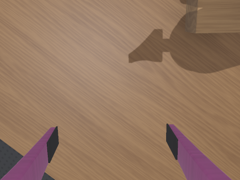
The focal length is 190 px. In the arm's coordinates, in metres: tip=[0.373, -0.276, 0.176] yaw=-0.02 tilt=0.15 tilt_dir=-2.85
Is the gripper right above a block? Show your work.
Block: pixel (218, 7)
Where the gripper would land: (126, 71)
Gap right in the image ≈ 0.094 m
Gap up in the image ≈ 0.077 m
Image right, in the arm's axes = (cos(yaw), sin(yaw)) = (cos(-0.02), sin(-0.02)) = (1.000, -0.020)
Image up, in the arm's axes = (-sin(yaw), cos(yaw)) = (0.020, 1.000)
Move = gap right · image right + gap up · image up = 0.094 · (1.000, -0.020) + 0.077 · (0.020, 1.000) = (0.096, 0.075) m
New position = tip + move = (0.373, -0.276) + (0.096, 0.075) = (0.469, -0.201) m
Length of the move = √(0.096² + 0.075²) = 0.122 m
Lined up (within 0.02 m)? 0.122 ≥ 0.02, so no
